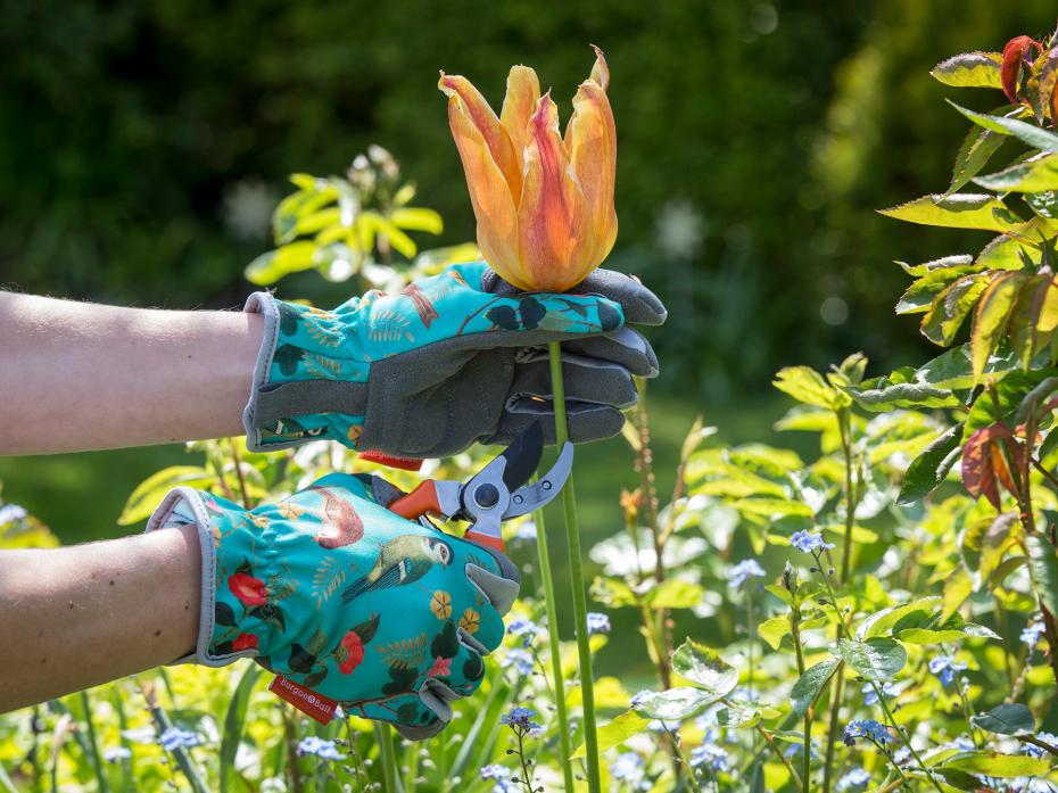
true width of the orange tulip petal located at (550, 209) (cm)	3.2
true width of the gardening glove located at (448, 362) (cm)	9.7
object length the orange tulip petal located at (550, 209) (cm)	9.4
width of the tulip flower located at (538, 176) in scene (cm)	7.2
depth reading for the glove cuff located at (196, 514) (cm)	87.6
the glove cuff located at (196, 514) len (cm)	8.6
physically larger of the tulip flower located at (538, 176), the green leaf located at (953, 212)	tulip flower
